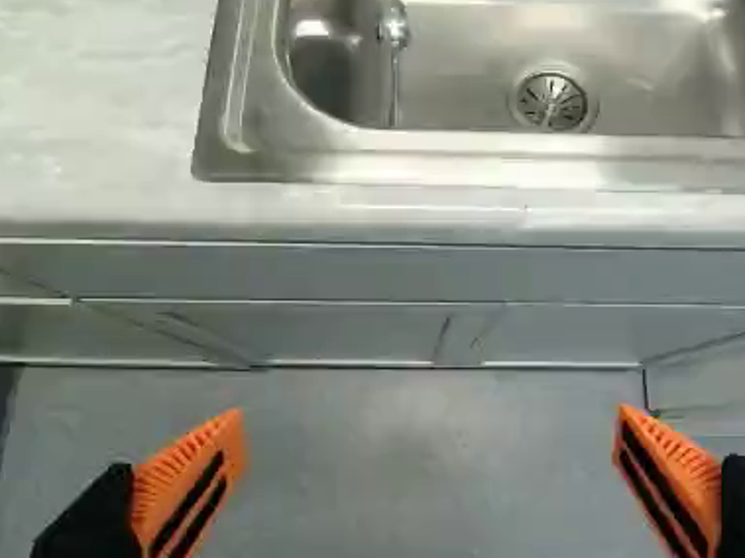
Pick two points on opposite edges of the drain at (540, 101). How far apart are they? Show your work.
Physical size ≈ 9.4 cm
Endpoints: (512, 101), (588, 101)
Apparent size = 588 - 512 = 76 px
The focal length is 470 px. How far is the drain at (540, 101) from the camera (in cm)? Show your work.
Depth = focal length * physical size / apparent size = 470 * 9.4 / 76 = 58.1 cm
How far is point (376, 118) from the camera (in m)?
0.554
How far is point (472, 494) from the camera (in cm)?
106.0
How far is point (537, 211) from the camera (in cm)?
30.4
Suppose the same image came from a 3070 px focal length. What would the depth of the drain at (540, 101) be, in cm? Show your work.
Depth = focal length * physical size / apparent size = 3070 * 9.4 / 76 = 379.7 cm
